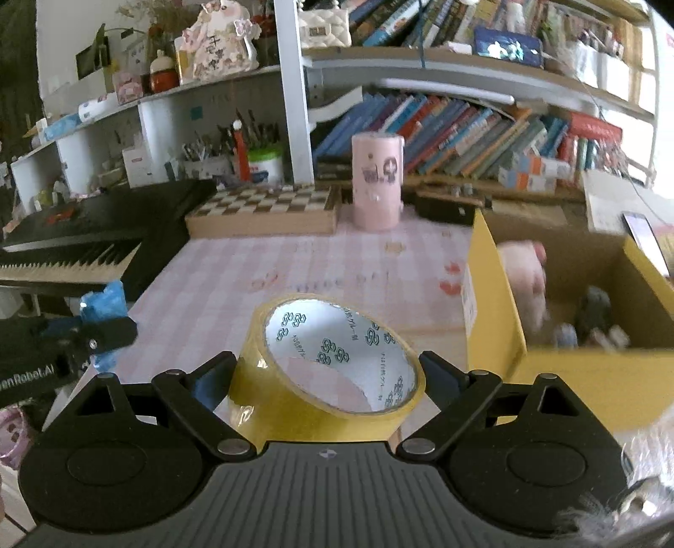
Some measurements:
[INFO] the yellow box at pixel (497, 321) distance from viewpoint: 22.7cm
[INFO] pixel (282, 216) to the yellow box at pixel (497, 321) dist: 39.2cm
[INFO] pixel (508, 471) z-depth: 4.5cm
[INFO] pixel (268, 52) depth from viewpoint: 53.1cm
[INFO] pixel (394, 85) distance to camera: 53.2cm
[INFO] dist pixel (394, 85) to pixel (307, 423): 63.6cm
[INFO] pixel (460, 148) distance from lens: 62.7cm
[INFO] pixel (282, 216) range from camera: 52.5cm
